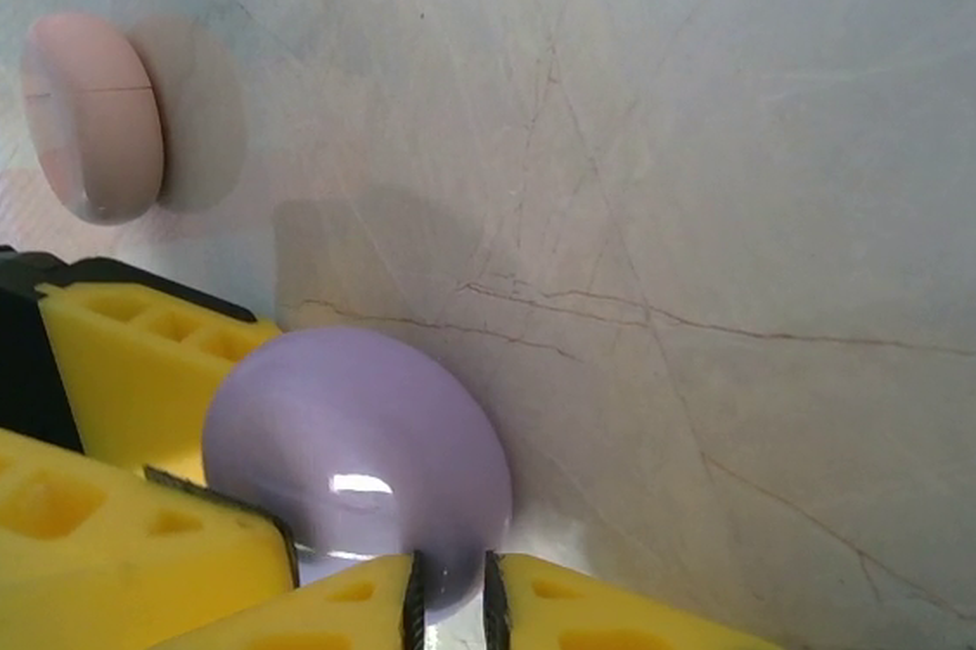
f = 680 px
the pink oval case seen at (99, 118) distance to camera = 14.8cm
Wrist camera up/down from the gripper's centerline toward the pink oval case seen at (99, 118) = up
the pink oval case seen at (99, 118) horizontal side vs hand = left
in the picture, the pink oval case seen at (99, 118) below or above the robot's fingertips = above
